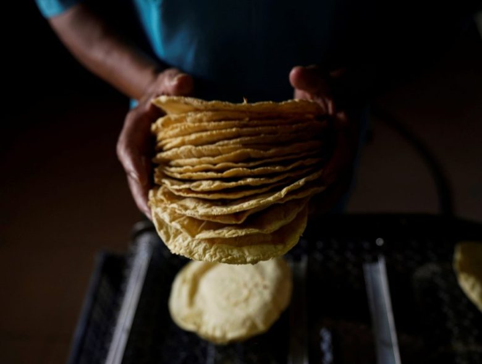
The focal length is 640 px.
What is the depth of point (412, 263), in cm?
74.2
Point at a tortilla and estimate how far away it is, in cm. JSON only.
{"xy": [226, 106], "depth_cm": 51.2}
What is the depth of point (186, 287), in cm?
72.0
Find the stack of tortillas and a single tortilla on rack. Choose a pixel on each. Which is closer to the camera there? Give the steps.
Stack of tortillas: pixel (235, 176), depth ≈ 50.9 cm
Single tortilla on rack: pixel (230, 299), depth ≈ 69.4 cm
Compare the depths: 50.9 < 69.4
Closer to the camera: stack of tortillas
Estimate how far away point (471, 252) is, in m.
0.721
